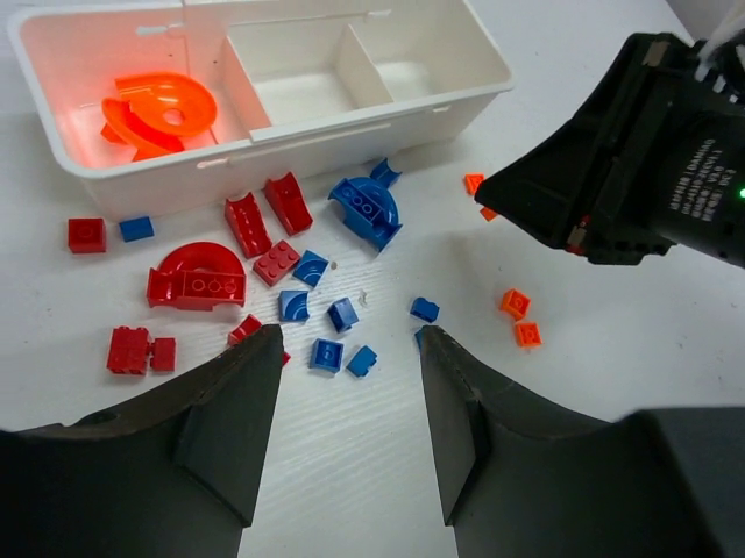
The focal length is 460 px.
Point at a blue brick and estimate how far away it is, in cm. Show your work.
Position in the image: (135, 229)
Edge pixels: (121, 233), (151, 225)
Span in the image = √((151 − 121)² + (233 − 225)²) = 31 px
True span ≈ 1.6 cm
Distance from the camera = focal length × true span / span in the image = 460 × 1.6 / 31 = 23.7 cm
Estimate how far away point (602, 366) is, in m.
0.327
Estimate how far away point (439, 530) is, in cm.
24.8
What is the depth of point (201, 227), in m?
0.266
